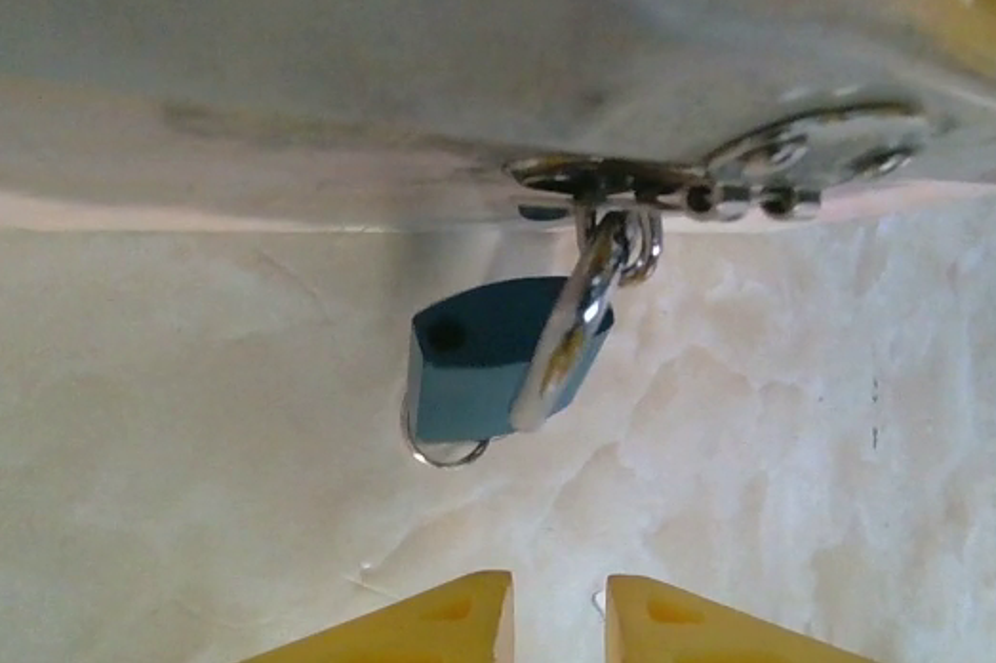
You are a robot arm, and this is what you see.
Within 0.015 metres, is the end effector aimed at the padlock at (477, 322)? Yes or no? no
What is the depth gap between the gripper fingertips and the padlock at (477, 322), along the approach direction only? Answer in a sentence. The approach depth from the fingertips to the padlock at (477, 322) is about 0.023 metres.
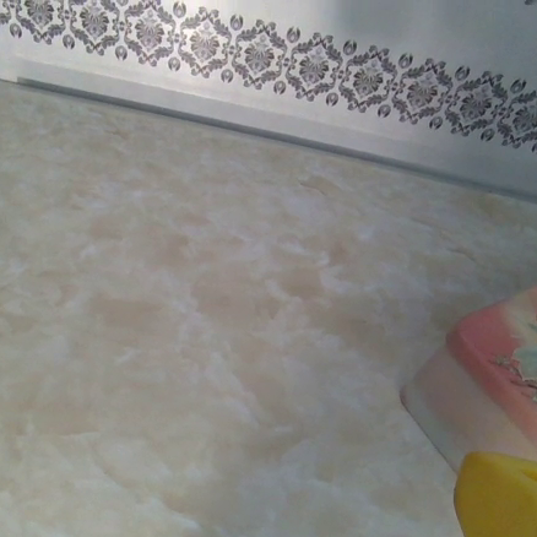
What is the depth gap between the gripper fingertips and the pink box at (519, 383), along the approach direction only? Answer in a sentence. The approach depth from the fingertips to the pink box at (519, 383) is about 0.150 metres.
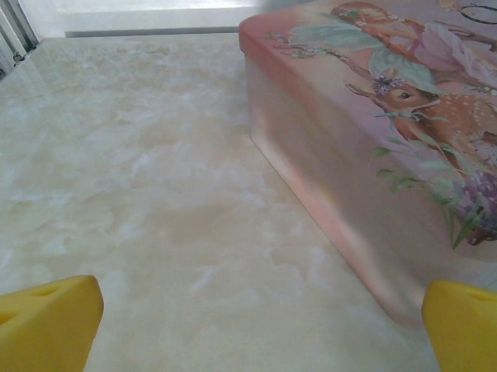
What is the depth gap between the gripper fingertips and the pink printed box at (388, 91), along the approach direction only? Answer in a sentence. The approach depth from the fingertips to the pink printed box at (388, 91) is about 0.069 metres.
